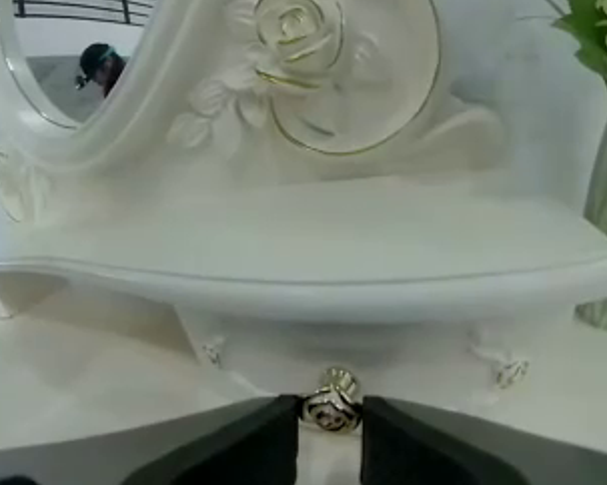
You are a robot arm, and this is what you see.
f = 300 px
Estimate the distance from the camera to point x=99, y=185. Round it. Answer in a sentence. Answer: The photo places point x=99, y=185 at a depth of 12 inches.
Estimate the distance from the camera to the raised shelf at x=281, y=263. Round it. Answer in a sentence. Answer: The photo places the raised shelf at x=281, y=263 at a depth of 4 inches.
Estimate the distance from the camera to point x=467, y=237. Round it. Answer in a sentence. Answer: The photo places point x=467, y=237 at a depth of 4 inches.
